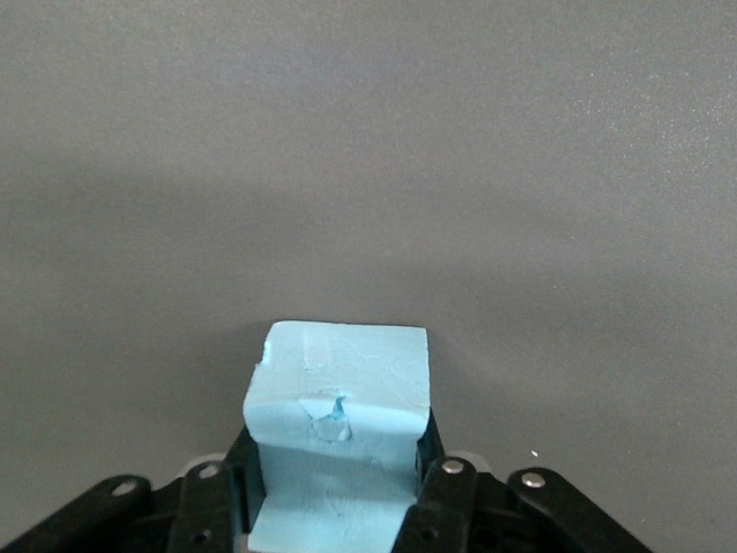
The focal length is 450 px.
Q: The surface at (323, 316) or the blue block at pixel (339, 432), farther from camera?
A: The surface at (323, 316) is the farther one.
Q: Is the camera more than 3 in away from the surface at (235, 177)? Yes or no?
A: yes
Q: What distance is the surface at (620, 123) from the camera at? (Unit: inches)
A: It's roughly 6.2 in from the lens.
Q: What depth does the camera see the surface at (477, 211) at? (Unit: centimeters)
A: About 16.9 cm from the camera.
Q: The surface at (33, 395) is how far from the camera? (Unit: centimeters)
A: Close to 19.8 cm.
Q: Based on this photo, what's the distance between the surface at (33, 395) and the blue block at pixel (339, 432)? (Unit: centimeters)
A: About 15.9 cm.
